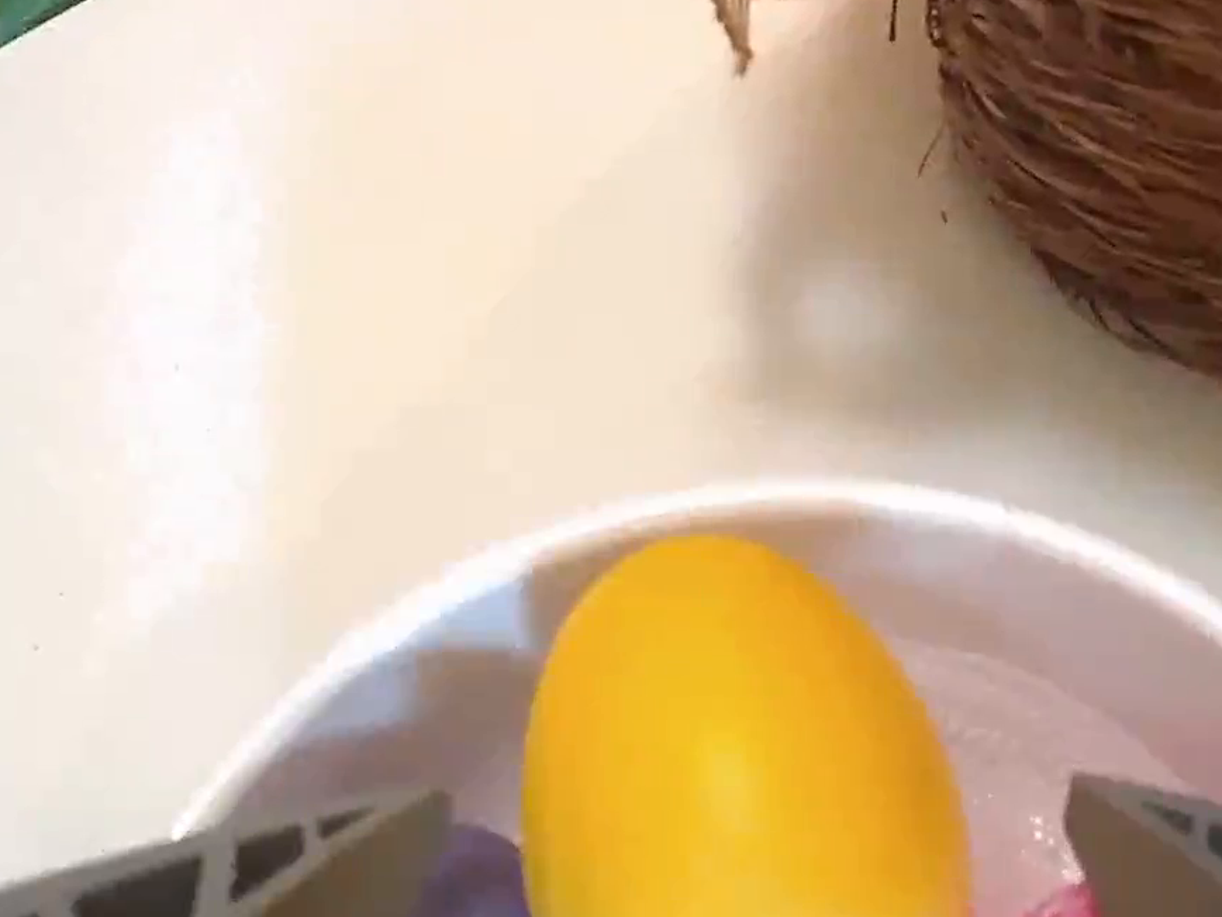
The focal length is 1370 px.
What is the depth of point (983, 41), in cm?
21.6
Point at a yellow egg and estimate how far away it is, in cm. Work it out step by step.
Pixel: (738, 790)
Endpoints: (524, 832), (965, 839)
Span in pixels = √((965 - 524)² + (839 - 832)²) = 441 px
Actual span ≈ 3.9 cm
Distance = focal length × actual span / span in pixels = 1370 × 3.9 / 441 = 12.1 cm
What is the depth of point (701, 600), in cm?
12.4
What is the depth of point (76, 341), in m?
0.246
